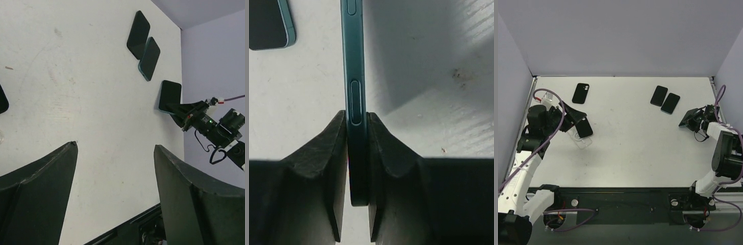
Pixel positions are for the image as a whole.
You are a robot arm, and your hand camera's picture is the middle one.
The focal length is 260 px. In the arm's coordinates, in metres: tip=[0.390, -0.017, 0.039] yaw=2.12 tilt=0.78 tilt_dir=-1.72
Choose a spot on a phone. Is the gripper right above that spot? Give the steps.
Phone: pixel (352, 25)
Where the gripper would land: (389, 96)
Offset right in the picture ≈ 0.013 m, after correcting for the viewing angle (in raw pixels, the point is left of the landing spot)
Offset up in the picture ≈ 0.056 m
Picture right, in the arm's axes = (cos(yaw), sin(yaw)) = (cos(2.12), sin(2.12)) = (-0.522, 0.853)
Picture up, in the arm's axes = (-sin(yaw), cos(yaw)) = (-0.853, -0.522)
Move = offset right × picture right + offset up × picture up = 0.013 × (-0.522, 0.853) + 0.056 × (-0.853, -0.522) = (-0.055, -0.018) m
New position = tip + move = (0.390, -0.017) + (-0.055, -0.018) = (0.335, -0.035) m
Length of the move = √((-0.055)² + (-0.018)²) = 0.058 m
Lined up (within 0.02 m)? 0.058 ≥ 0.02, so no
